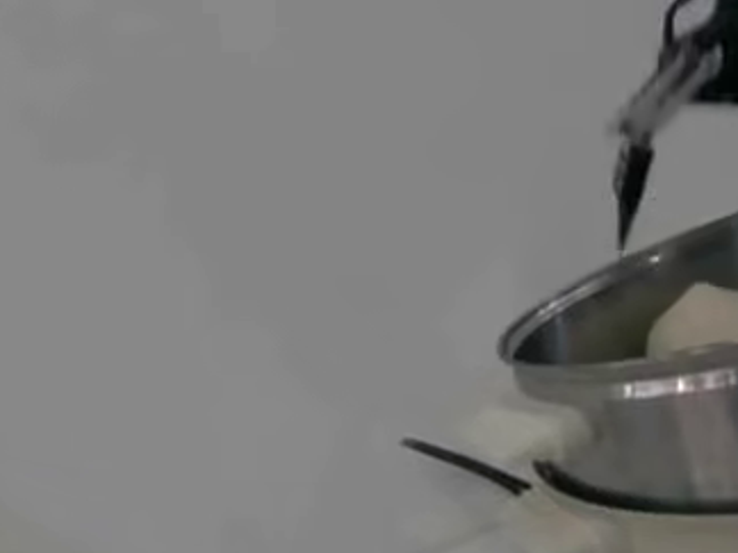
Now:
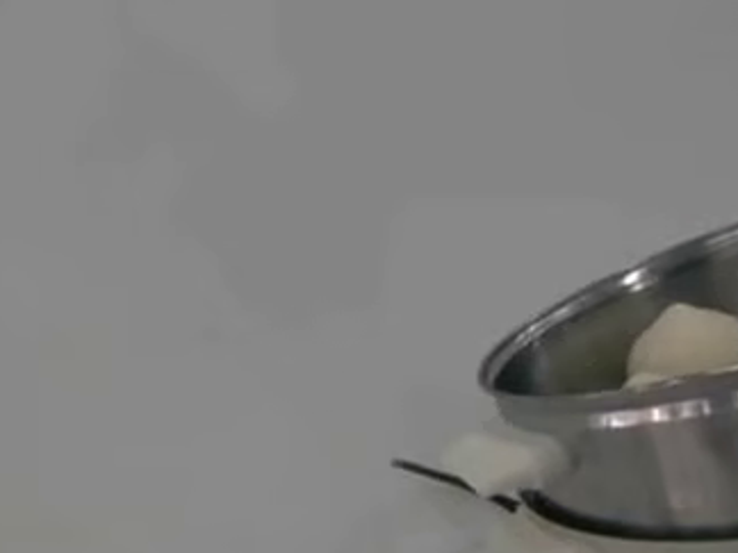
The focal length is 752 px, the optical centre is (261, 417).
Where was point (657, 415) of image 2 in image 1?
[681, 385]
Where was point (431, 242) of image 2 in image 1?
[450, 221]
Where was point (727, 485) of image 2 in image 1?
out of view
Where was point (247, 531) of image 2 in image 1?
[256, 508]
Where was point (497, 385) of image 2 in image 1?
[517, 357]
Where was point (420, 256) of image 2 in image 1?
[438, 235]
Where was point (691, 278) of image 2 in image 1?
[716, 260]
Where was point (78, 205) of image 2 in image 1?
[96, 174]
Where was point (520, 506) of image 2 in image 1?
[533, 485]
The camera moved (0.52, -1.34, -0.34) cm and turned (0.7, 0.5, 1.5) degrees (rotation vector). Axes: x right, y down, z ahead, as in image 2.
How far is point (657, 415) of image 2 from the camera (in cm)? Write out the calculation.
Same point in image 1: (681, 385)
Lens distortion: small
With the camera's turn undone = (681, 385) rotated by (-0.7, -0.5, -1.5) degrees = (671, 383)
Disparity in y = 383 − 415 = -32 px
Pixels from centre = 383 − 417 = -34 px
Depth = (focal length × move down − pixels from centre × move ahead) ÷ disparity = (752 × (-1.34) − (-34) × (-0.34)) ÷ (-32) = (-1007.68 − 11.56) ÷ (-32) = -1019.24 ÷ (-32) = 31.9 cm
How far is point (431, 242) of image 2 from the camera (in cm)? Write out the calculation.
Same point in image 1: (450, 221)
Lens distortion: small
With the camera's turn undone = (450, 221) rotated by (-0.7, -0.5, -1.5) degrees = (437, 226)
Disparity in y = 226 − 242 = -16 px
Pixels from centre = 226 − 417 = -191 px
Depth = (focal length × move down − pixels from centre × move ahead) ÷ disparity = (752 × (-1.34) − (-191) × (-0.34)) ÷ (-16) = (-1007.68 − 64.94) ÷ (-16) = -1072.62 ÷ (-16) = 67.0 cm
